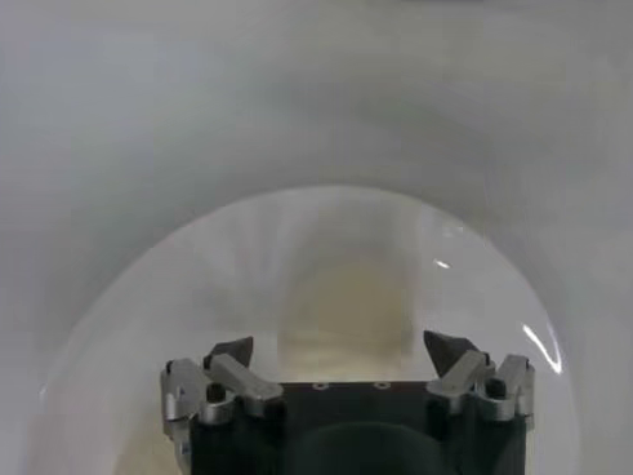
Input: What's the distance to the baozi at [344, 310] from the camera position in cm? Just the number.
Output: 24.7
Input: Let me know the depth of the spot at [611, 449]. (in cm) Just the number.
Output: 29.6
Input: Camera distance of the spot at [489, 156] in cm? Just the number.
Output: 27.3
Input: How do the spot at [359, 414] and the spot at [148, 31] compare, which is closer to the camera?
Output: spot at [359, 414]
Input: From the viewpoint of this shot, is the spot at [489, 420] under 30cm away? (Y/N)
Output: Y
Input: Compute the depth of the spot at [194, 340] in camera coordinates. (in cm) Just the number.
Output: 23.0
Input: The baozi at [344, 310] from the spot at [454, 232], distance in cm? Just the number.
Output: 7.7
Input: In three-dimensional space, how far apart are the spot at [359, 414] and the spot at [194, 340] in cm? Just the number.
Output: 11.8
